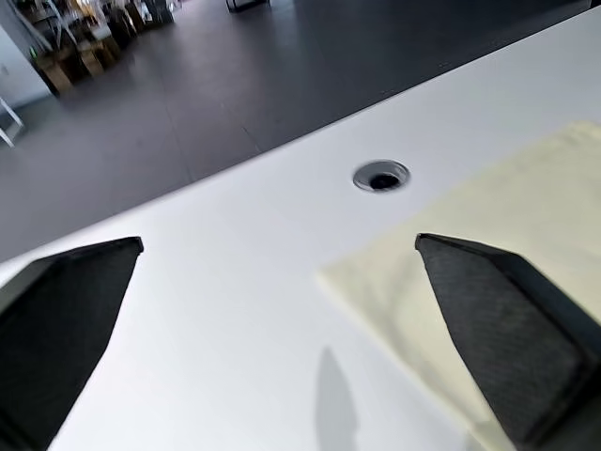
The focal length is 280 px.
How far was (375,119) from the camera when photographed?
0.43m

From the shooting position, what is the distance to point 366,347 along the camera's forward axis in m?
0.20

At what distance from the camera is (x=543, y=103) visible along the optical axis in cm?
37.5

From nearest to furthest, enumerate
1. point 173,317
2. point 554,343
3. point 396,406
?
point 554,343, point 396,406, point 173,317

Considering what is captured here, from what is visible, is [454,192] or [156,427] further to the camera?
[454,192]

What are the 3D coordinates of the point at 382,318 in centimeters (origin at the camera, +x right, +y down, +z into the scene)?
(6.3, 6.2, 21.7)

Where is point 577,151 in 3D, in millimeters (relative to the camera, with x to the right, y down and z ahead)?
(295, -92, 300)

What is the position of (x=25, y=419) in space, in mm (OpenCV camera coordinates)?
(-50, 33, 50)

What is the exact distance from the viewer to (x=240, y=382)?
0.679 ft

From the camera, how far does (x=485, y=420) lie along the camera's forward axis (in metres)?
0.16

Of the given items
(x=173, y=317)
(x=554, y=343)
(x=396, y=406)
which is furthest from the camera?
(x=173, y=317)

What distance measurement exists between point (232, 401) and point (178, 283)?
134mm

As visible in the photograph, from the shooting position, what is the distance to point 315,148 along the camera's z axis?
410mm

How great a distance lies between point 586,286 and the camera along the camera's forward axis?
20.2 cm

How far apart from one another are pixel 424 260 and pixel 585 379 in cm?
5.6

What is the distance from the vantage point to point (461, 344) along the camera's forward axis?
0.08 metres

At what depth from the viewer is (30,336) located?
5.5cm

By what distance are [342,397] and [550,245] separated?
206 millimetres

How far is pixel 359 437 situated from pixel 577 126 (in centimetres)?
41.5

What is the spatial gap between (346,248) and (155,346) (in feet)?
0.62

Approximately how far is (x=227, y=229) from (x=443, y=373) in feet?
0.81

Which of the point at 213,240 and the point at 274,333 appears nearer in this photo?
the point at 274,333
